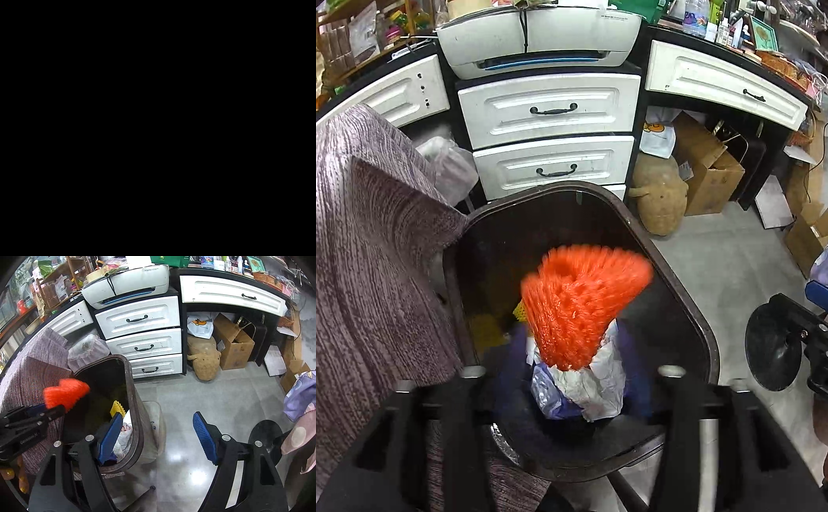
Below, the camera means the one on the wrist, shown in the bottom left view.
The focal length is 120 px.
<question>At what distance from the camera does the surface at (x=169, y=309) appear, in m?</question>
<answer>Roughly 0.512 meters from the viewpoint.</answer>
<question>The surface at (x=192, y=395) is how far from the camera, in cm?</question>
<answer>It's roughly 81.8 centimeters from the lens.</answer>
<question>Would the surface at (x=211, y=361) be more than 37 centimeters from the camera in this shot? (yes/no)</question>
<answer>Yes.</answer>
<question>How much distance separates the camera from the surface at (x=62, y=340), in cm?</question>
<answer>Around 31.9 centimeters.</answer>
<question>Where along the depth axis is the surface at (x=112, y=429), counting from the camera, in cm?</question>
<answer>It's roughly 9.2 centimeters from the lens.</answer>
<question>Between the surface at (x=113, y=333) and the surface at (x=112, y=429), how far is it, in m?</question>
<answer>Just about 0.643 meters.</answer>
